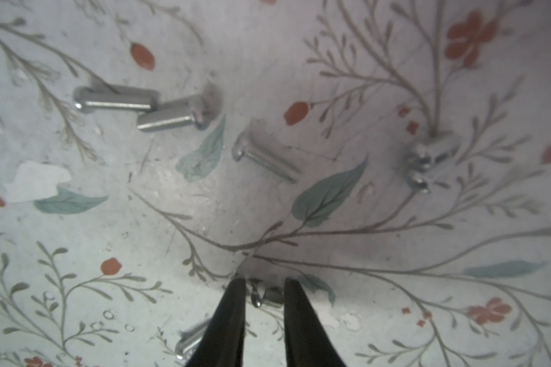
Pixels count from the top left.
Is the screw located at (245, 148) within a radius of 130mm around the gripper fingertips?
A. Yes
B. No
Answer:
A.
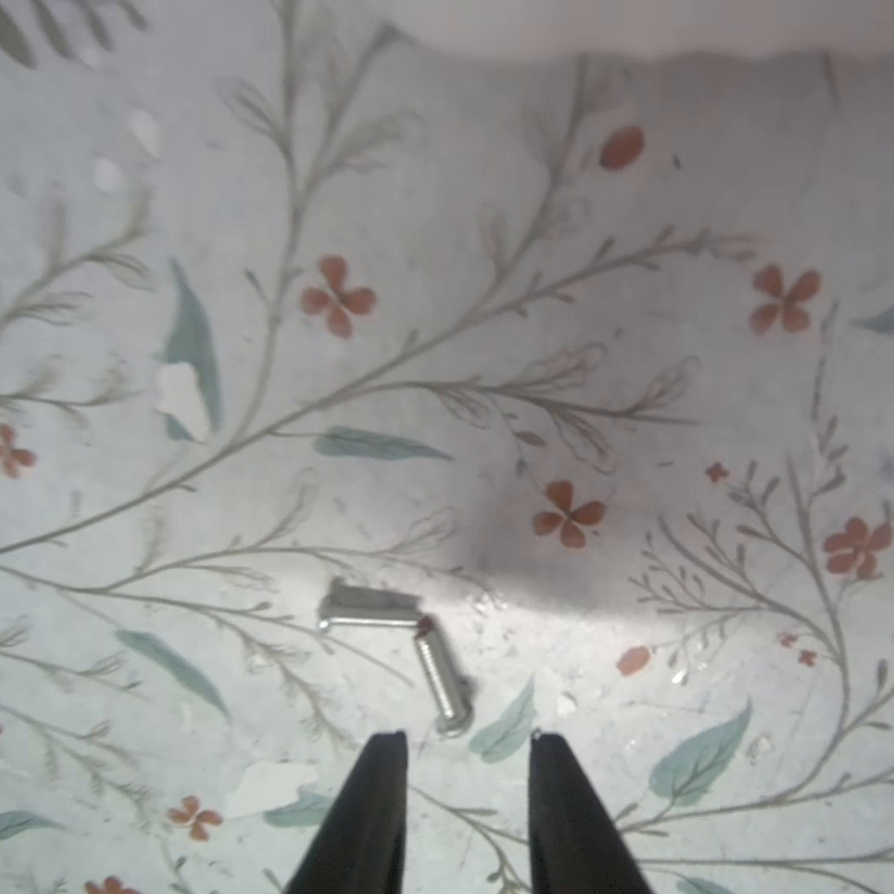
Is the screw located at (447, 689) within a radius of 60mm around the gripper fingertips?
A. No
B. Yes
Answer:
B.
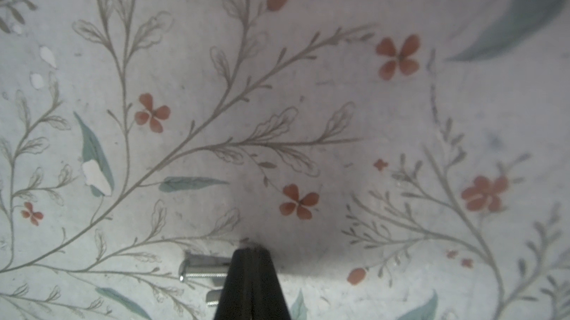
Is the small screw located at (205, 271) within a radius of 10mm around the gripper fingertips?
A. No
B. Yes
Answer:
A.
